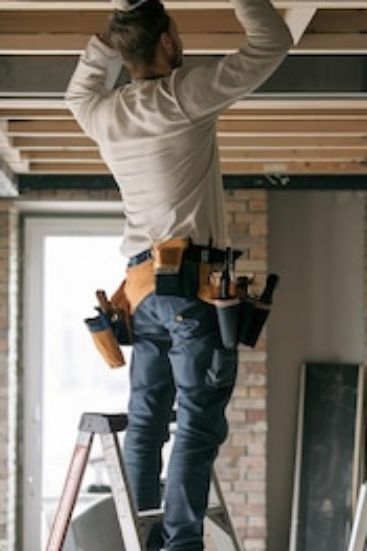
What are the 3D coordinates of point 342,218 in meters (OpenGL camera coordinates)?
(1.02, 0.36, -9.15)

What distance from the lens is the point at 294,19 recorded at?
3899 millimetres

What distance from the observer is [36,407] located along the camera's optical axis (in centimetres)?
940

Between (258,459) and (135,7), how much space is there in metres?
5.58

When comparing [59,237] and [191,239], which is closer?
[191,239]

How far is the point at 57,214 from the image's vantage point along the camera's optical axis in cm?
944

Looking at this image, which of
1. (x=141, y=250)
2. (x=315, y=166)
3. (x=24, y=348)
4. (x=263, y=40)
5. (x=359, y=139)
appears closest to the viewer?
(x=263, y=40)

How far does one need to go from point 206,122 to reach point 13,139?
2.61m

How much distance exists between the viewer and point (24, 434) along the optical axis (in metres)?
9.38

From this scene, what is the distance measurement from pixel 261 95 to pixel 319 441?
459cm

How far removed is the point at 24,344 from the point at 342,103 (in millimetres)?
4933

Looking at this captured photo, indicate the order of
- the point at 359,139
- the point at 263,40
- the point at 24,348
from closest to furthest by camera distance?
the point at 263,40, the point at 359,139, the point at 24,348

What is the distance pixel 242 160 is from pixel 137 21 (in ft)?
12.2

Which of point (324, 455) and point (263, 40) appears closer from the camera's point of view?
point (263, 40)

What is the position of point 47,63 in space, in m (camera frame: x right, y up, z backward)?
(-0.45, 0.70, -4.73)

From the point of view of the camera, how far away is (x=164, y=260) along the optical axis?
384cm

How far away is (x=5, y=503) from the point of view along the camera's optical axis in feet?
28.9

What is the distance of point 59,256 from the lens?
31.3 feet

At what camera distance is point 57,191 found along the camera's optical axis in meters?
8.90

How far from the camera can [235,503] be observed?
346 inches

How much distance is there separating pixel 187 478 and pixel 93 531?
454cm

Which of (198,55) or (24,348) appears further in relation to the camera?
(24,348)

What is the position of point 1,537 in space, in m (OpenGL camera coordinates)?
(-1.13, -1.62, -8.77)
